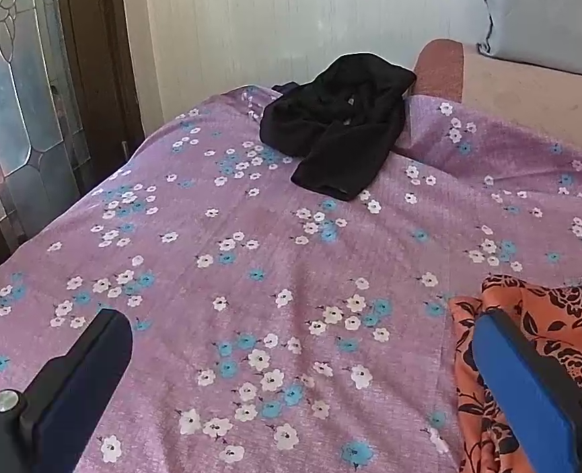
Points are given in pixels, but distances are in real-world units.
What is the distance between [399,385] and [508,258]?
0.882 ft

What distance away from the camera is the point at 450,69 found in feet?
2.346

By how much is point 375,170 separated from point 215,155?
0.304 metres

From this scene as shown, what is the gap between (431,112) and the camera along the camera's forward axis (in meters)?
0.698

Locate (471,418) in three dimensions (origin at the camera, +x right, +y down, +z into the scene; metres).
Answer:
(0.155, 0.163, 0.313)

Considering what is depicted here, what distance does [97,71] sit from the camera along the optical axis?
1.011m

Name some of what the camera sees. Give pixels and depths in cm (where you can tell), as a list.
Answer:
- crumpled black garment (342,123): 71.1 cm
- orange cloth (574,367)

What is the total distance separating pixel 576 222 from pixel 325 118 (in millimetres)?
481

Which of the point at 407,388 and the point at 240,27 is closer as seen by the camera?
the point at 407,388

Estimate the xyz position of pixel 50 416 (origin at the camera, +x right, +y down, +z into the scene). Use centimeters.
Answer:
(-4.8, 3.8, 6.8)

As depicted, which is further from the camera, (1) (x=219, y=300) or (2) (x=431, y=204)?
(2) (x=431, y=204)

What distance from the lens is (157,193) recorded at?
26.95 inches

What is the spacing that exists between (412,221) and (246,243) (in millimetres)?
246

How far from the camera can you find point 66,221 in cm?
62.3

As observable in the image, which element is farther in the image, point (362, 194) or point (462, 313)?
point (362, 194)

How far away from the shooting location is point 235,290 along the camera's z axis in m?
0.495

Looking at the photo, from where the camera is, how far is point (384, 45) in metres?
0.912

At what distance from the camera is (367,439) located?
1.078ft
